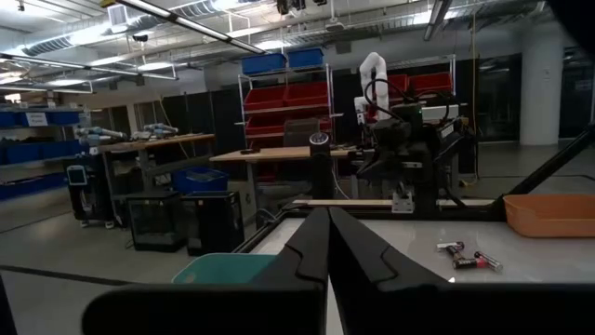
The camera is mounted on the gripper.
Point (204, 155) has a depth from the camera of 4.17 meters.
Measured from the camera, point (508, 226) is 0.64 meters away.
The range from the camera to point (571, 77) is 4.33 meters.
